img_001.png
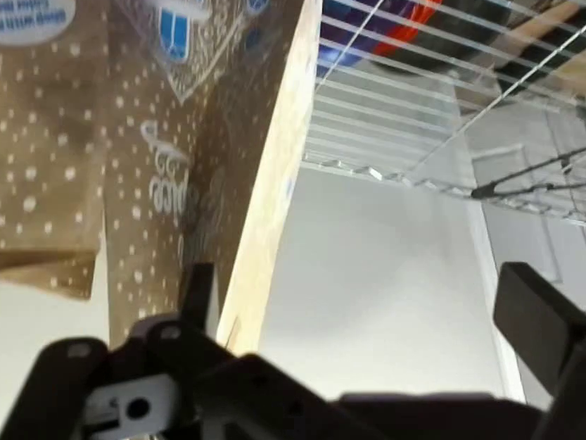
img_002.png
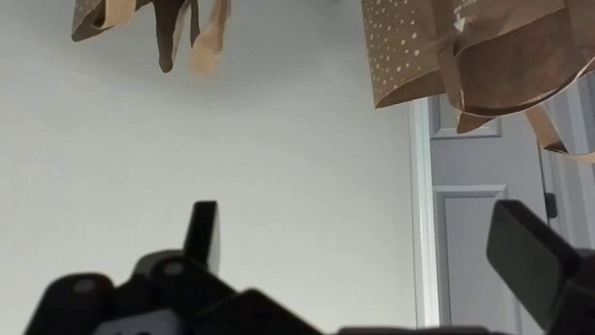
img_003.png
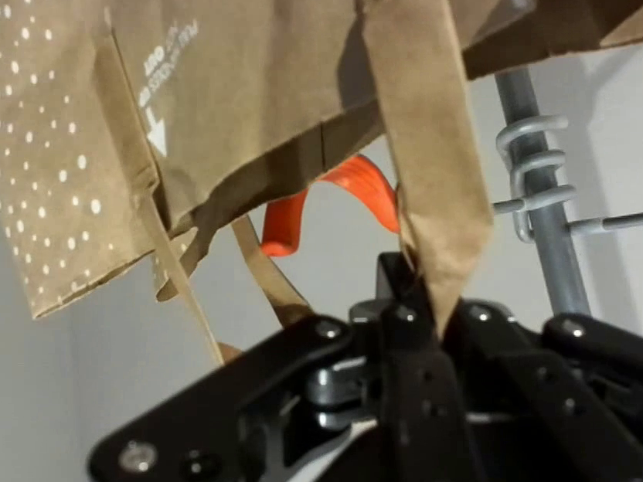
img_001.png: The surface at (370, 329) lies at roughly 0.985 meters from the camera.
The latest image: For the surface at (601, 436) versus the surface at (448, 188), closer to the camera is the surface at (601, 436).
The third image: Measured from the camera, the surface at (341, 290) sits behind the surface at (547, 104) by 0.208 meters.
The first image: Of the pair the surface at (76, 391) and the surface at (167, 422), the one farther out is the surface at (167, 422).
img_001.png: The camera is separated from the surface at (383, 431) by 0.089 meters.
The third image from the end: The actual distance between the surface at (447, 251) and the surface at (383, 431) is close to 1.165 meters.
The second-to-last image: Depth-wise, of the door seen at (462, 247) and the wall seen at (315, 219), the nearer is the wall.
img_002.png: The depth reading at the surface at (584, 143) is 1.722 meters.
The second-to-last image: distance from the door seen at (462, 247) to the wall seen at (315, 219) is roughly 1.014 meters
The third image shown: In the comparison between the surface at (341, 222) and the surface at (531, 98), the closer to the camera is the surface at (531, 98).
